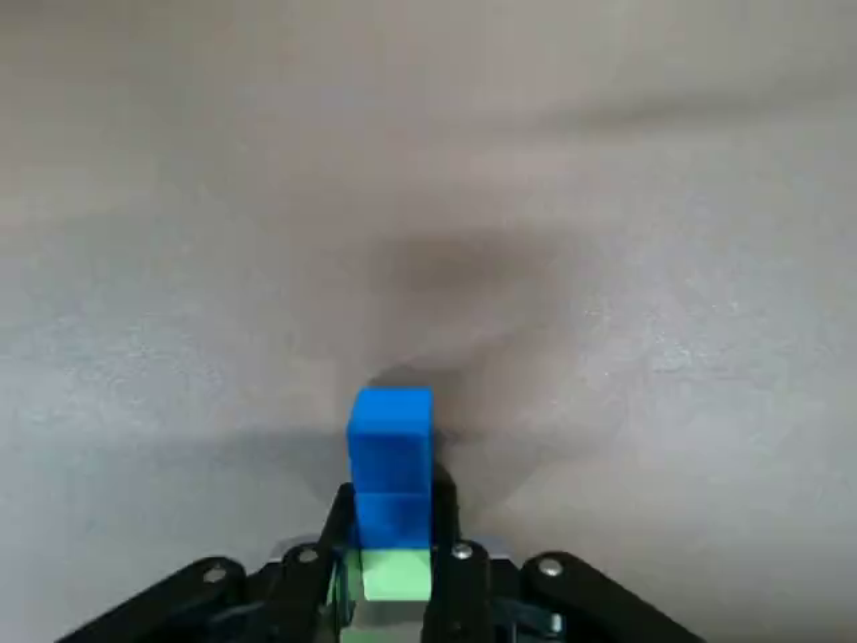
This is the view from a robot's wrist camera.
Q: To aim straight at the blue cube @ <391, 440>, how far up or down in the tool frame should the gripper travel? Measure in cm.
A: up 3 centimeters
